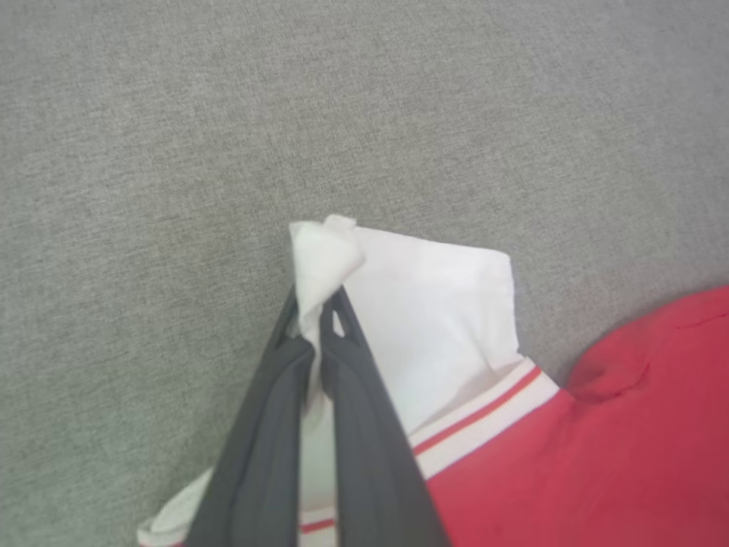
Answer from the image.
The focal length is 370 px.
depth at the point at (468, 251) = 16.8 centimetres
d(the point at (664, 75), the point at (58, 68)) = 35.5 centimetres
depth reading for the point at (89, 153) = 14.8 centimetres
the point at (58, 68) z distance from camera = 15.2 centimetres
